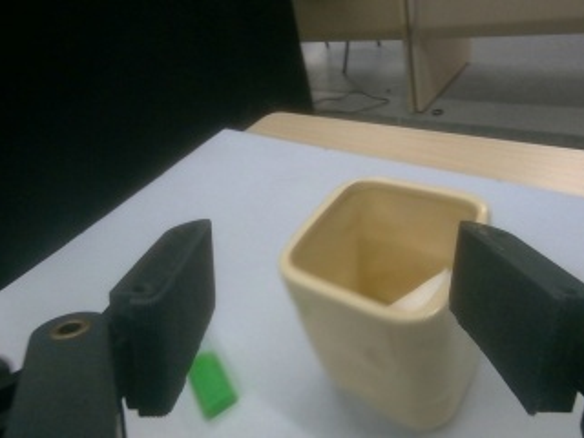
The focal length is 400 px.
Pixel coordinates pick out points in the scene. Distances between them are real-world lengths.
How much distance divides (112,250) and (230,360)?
22.2cm

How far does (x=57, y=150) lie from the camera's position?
3.679 ft

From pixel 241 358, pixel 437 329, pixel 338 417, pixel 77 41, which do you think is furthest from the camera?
pixel 77 41

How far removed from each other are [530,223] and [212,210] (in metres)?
0.308

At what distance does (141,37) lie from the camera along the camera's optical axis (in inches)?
48.14

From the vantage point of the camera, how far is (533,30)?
137.4 centimetres

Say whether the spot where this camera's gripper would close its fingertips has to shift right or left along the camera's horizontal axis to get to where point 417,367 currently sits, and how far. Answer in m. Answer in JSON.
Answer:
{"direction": "right", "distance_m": 0.044}

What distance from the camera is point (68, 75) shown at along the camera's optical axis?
3.614 ft

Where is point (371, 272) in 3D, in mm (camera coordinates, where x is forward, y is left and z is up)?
(256, -51, -35)

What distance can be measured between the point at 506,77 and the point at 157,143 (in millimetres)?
1626

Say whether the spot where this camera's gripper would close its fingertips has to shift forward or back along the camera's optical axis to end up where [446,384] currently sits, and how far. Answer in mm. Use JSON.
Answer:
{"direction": "forward", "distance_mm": 77}

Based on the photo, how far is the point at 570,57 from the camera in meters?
1.864

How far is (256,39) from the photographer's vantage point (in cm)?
136.5

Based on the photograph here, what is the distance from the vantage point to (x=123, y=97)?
4.014 feet

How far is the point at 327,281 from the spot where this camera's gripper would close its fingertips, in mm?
122

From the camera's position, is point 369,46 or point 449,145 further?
point 369,46

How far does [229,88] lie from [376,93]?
0.928 m

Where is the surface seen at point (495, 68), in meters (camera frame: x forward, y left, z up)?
(1.974, -1.027, 0.759)

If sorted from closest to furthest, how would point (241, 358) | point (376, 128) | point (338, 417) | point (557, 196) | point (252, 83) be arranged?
point (338, 417)
point (241, 358)
point (557, 196)
point (376, 128)
point (252, 83)

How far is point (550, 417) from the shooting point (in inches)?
8.24

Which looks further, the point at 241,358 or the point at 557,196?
the point at 557,196

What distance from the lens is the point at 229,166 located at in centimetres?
51.1

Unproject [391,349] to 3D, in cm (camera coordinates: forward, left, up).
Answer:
(16.5, -4.2, -5.4)

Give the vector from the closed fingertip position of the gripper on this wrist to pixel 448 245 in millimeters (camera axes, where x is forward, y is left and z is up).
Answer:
(101, -74, -8)

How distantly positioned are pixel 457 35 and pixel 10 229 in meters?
1.653

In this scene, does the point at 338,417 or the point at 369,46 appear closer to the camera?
the point at 338,417

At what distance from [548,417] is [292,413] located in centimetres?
14.3
